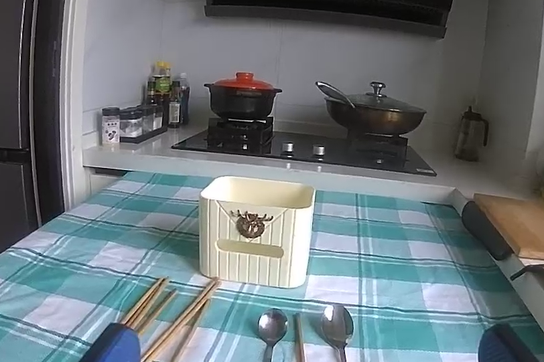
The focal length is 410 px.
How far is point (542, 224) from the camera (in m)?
0.725
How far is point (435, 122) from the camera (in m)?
1.525
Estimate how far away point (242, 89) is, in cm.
120.9
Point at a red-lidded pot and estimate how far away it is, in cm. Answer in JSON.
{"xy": [245, 98], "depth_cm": 122.8}
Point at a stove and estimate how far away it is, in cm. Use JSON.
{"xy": [226, 138], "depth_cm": 125.1}
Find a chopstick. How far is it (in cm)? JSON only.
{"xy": [301, 358], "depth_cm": 44.4}
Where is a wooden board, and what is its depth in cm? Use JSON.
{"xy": [539, 231], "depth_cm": 68.9}
